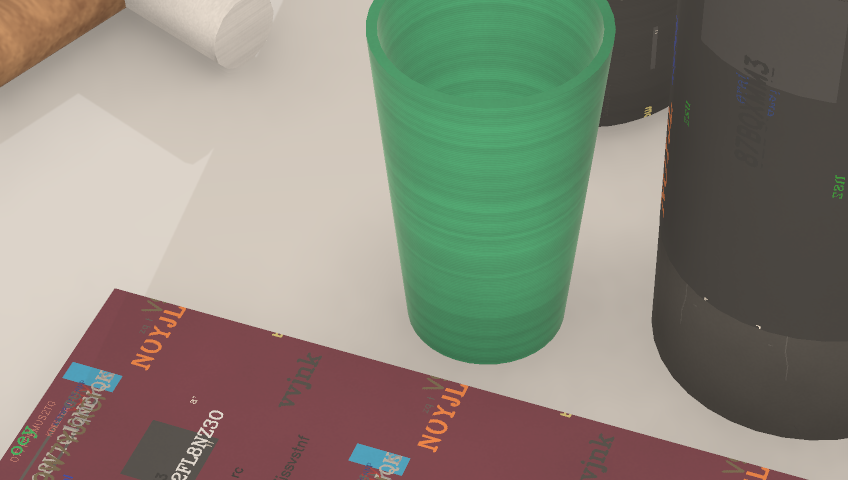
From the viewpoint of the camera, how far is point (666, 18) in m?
0.753

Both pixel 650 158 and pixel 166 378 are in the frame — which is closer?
pixel 166 378

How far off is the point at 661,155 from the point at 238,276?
0.460ft

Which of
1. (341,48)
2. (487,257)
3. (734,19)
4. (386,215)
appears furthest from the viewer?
(341,48)

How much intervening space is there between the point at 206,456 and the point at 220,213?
11.0 centimetres

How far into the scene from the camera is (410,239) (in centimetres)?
68.4

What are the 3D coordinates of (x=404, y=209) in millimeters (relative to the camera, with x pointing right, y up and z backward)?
(-5, 8, -677)

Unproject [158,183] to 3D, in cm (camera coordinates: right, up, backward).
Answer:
(-8.2, 1.8, -76.6)

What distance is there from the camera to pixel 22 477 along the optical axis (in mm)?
663

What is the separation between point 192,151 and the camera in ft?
2.547

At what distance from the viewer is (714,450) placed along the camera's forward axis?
686 mm

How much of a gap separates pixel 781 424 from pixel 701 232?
0.214 ft

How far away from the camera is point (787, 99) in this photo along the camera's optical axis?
1.992 ft

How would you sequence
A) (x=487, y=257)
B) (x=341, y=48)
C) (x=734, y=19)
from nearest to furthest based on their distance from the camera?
(x=734, y=19) < (x=487, y=257) < (x=341, y=48)

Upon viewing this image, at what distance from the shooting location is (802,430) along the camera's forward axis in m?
0.686

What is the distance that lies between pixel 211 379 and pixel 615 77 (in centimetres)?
16.5

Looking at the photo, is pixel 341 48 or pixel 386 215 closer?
pixel 386 215

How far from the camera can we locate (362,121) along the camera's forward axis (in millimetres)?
786

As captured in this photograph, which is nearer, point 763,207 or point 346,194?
point 763,207

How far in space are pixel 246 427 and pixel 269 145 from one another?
5.15 inches

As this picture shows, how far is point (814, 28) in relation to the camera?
58.9 centimetres

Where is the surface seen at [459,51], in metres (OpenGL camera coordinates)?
(0.010, 0.053, -0.692)

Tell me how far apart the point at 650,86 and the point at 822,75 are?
0.173 meters
